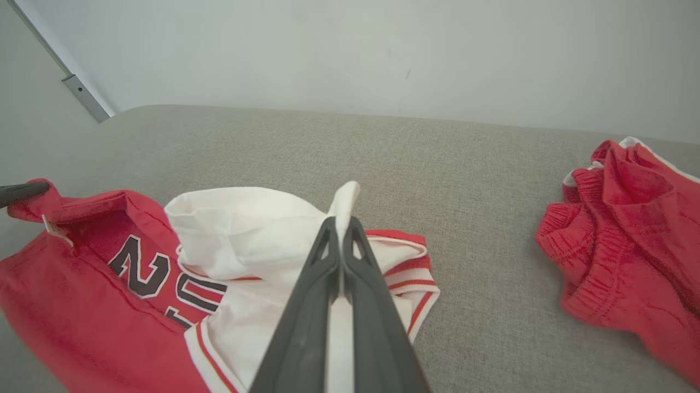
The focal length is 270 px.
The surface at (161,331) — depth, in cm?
18 cm.
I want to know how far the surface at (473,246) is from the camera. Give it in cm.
20 cm.
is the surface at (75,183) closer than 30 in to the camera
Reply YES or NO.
YES.
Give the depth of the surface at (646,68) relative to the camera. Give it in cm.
Maybe 32 cm.
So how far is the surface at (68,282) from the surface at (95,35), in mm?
About 794 mm.
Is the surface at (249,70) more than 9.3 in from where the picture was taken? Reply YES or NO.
YES.
